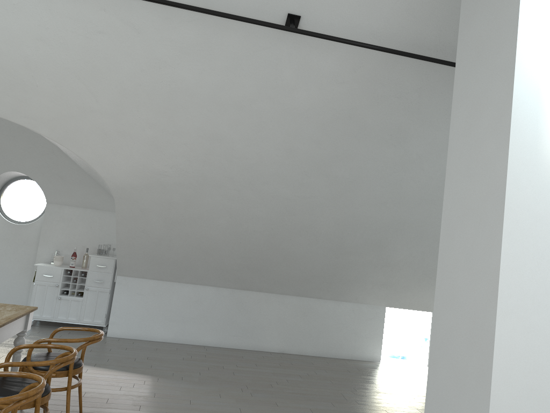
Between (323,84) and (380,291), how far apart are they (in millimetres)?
4131

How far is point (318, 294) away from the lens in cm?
769

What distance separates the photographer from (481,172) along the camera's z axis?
313 centimetres

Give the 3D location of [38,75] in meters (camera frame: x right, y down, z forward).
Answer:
(-2.29, -1.13, 4.61)

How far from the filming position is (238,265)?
23.1 feet

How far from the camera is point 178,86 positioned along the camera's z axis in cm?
471

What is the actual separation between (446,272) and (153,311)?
5131mm

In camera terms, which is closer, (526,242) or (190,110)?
(526,242)

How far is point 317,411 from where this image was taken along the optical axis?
501cm

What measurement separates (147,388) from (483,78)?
14.2 ft

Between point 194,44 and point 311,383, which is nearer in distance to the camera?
point 194,44

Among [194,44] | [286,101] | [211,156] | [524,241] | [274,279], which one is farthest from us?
[274,279]

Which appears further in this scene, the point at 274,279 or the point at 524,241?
the point at 274,279

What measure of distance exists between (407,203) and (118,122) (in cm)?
359

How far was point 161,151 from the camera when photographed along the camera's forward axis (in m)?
5.35

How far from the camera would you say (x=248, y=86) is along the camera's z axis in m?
4.72

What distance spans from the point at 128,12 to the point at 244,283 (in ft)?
14.8

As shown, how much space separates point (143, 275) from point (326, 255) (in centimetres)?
279

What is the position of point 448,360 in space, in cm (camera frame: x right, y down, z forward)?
(116, 112, 318)

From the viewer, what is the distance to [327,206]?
6078 millimetres

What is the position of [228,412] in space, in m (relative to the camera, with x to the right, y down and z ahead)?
(-0.45, 2.14, 4.63)

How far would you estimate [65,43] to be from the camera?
4361 millimetres

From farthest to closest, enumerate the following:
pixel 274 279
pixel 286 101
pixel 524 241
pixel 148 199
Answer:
pixel 274 279, pixel 148 199, pixel 286 101, pixel 524 241
